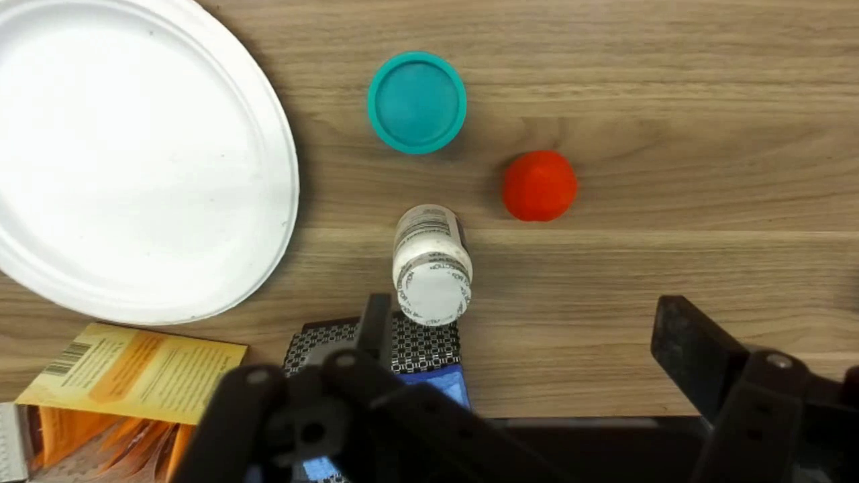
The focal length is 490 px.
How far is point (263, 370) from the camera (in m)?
0.108
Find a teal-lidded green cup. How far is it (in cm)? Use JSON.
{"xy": [417, 102], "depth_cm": 25.1}
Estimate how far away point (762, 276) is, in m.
0.360
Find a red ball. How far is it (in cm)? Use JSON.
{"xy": [539, 185], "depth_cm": 28.2}
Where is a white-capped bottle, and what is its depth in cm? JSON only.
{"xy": [433, 268], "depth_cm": 25.1}
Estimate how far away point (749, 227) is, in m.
0.343
